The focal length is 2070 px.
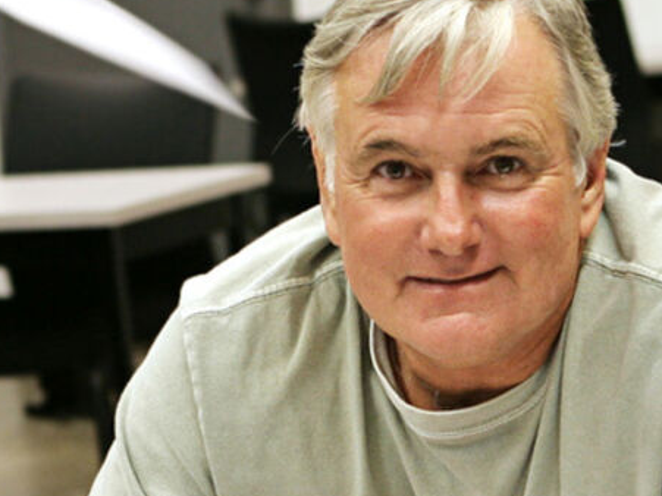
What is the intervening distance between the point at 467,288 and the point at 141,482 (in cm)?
28

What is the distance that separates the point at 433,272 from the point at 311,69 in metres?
0.15

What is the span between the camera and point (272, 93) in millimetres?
4409

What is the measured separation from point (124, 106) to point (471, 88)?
133 inches

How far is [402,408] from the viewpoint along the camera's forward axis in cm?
136

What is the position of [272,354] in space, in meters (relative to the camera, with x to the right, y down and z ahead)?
(-0.04, 0.07, 1.42)

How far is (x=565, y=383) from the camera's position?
134cm

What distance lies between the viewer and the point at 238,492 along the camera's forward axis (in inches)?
55.0

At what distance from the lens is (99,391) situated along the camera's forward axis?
3859 millimetres

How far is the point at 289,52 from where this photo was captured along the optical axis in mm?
4300

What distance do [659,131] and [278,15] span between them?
4.93 feet

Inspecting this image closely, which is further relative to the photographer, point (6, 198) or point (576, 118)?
point (6, 198)

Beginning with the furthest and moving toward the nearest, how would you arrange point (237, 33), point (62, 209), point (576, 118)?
point (237, 33)
point (62, 209)
point (576, 118)

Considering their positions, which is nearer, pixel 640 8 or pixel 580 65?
pixel 580 65

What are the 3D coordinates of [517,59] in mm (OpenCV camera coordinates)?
(112, -114, 1277)

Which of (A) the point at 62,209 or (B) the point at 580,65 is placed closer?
(B) the point at 580,65

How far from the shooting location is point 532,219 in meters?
1.30

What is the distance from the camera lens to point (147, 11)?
6.71 metres

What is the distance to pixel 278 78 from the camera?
4.38 m

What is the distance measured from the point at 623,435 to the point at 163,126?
3242mm

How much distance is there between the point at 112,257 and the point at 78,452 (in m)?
1.52

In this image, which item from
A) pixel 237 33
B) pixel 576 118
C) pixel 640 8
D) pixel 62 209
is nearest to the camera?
pixel 576 118

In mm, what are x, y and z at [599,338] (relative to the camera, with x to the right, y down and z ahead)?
(170, 58, 1347)
